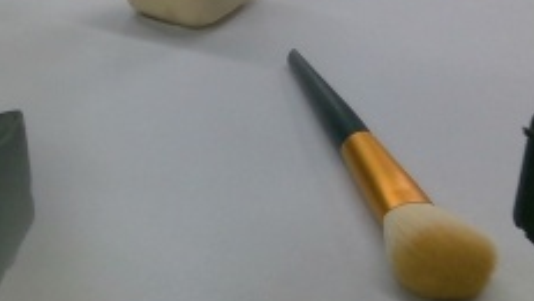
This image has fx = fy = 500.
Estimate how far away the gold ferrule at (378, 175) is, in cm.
20.5
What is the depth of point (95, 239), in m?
0.202
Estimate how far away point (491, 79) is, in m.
0.282
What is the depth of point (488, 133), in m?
0.244
